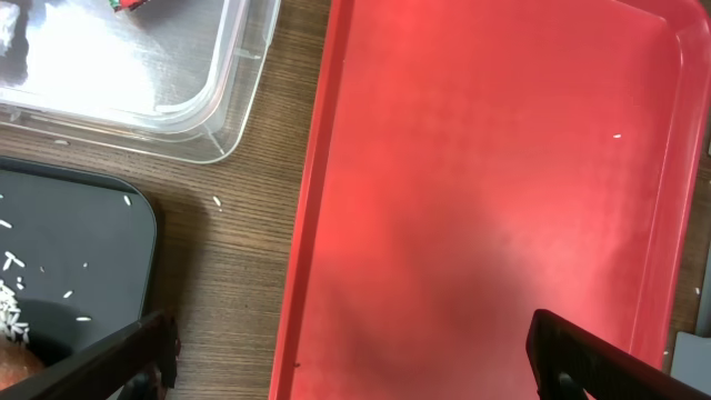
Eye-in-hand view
For the spot at (506, 278) and the spot at (136, 27), whose distance to the camera is larger?
The spot at (506, 278).
Need depth of the spot at (604, 326) from the camera.
0.285m.
Estimate the distance between the camera and the spot at (450, 313).
0.253m.
How far is the spot at (638, 371) from where the picture was taken?
0.062m.
